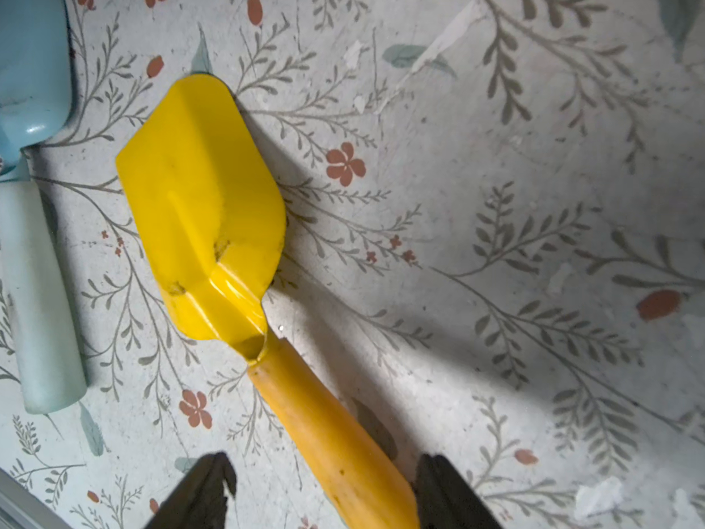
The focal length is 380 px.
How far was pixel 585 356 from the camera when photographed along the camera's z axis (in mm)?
127

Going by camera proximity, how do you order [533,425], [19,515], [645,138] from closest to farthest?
[645,138] → [533,425] → [19,515]

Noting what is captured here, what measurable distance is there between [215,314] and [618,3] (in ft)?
0.482

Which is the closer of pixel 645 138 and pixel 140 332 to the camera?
pixel 645 138

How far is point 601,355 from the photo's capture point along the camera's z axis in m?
0.125

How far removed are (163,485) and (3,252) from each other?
129 millimetres

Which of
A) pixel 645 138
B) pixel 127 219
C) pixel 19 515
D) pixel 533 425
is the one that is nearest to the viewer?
pixel 645 138

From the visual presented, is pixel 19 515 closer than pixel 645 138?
No

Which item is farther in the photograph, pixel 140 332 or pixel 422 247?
pixel 140 332

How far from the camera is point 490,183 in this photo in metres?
0.126

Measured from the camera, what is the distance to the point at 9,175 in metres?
0.163

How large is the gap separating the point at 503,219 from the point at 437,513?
82 millimetres

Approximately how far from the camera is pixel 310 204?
0.144 m

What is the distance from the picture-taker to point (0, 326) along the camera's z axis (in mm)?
207

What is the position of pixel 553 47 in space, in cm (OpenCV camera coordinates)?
(5.9, -5.9, 11.6)

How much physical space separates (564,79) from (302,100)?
0.084 meters

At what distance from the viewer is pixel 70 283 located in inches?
7.30

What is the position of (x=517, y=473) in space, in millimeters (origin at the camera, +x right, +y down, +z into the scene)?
(57, 67, 138)

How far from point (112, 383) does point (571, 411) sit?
20.3 cm

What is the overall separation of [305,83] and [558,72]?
8.1 centimetres

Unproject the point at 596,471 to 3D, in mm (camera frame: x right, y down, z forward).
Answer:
(79, 62, 131)

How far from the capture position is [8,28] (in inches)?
6.06

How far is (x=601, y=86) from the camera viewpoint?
114 millimetres
